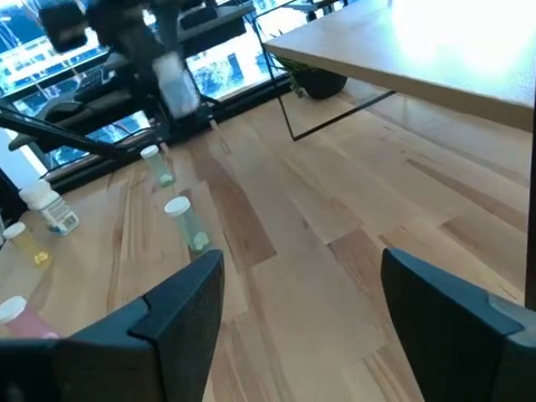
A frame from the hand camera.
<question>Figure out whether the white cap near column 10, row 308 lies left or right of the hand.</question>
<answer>left</answer>
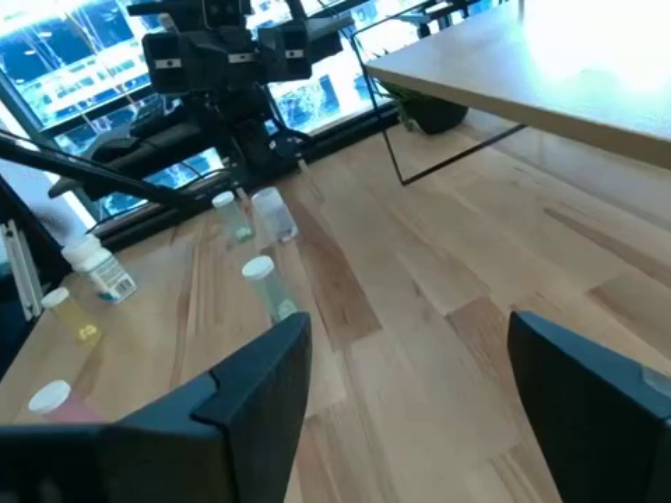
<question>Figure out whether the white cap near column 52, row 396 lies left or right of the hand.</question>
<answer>left</answer>
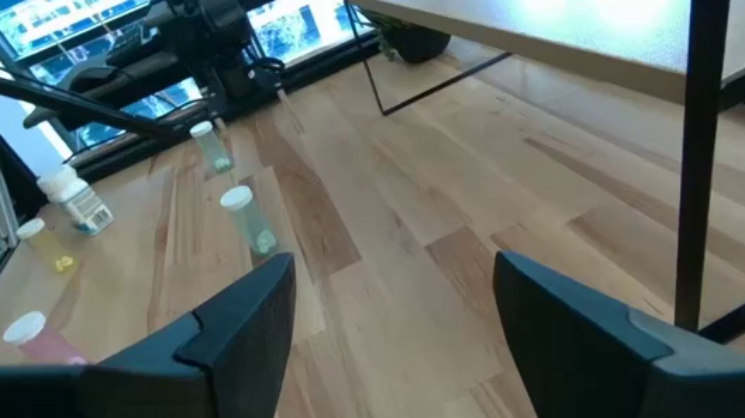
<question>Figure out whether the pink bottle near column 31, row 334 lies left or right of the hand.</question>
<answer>left</answer>
